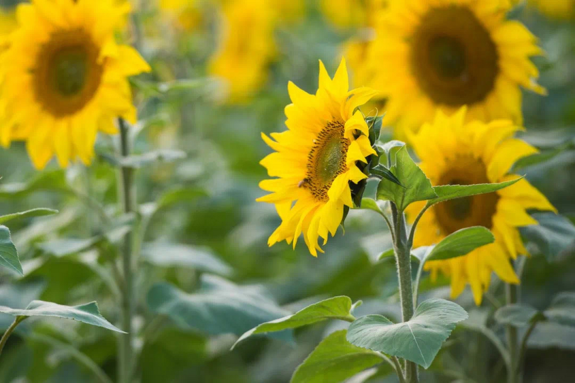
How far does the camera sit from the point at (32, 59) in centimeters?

Looking through the camera, the point at (32, 59) is about 120.1 centimetres away.

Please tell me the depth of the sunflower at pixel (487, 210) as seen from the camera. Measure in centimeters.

Seen from the camera, the sunflower at pixel (487, 210) lies at a depth of 107.7 centimetres.

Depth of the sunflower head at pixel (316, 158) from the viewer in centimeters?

From where the picture was taken, the sunflower head at pixel (316, 158) is about 94.5 centimetres away.

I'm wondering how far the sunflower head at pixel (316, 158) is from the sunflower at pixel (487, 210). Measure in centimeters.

distance from the sunflower at pixel (487, 210) to the sunflower head at pixel (316, 158) is roughly 22.7 centimetres

